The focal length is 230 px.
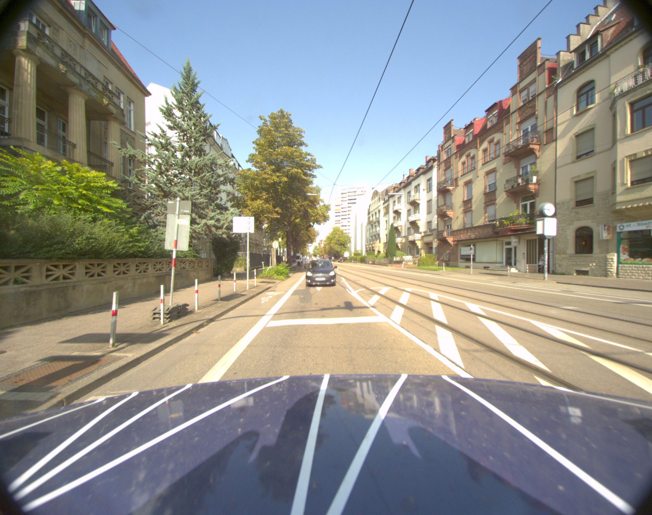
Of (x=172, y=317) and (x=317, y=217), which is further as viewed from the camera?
(x=317, y=217)

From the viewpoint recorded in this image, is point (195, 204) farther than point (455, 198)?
No

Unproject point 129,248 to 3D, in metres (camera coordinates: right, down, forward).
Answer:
(-7.13, -0.42, 8.24)

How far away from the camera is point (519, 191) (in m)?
21.3

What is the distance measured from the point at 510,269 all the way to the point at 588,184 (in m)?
8.40

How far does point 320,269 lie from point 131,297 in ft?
26.2

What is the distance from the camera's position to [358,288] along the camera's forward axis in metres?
11.8

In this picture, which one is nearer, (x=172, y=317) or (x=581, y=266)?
(x=172, y=317)

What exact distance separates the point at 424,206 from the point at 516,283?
25982 mm

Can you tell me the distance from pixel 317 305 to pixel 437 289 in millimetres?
6766

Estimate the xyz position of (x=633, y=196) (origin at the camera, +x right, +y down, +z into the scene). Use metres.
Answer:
(17.73, -3.69, 13.26)

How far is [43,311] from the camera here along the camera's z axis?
17.1ft

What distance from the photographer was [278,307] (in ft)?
26.9

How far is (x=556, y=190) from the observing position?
18.4m

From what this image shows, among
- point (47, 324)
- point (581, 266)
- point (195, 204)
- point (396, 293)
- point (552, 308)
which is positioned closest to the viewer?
point (47, 324)

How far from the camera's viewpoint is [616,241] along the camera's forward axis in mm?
14751

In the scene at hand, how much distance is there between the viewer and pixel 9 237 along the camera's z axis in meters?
5.89

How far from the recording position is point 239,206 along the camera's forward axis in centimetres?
1702

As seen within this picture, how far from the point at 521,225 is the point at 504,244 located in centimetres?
319

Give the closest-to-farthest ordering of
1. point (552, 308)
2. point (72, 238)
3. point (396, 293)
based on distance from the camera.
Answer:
point (72, 238) → point (552, 308) → point (396, 293)

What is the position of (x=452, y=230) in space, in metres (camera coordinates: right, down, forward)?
(17.08, -4.00, 31.25)

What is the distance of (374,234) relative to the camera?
6533 centimetres

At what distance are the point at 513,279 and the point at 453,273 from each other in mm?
6024
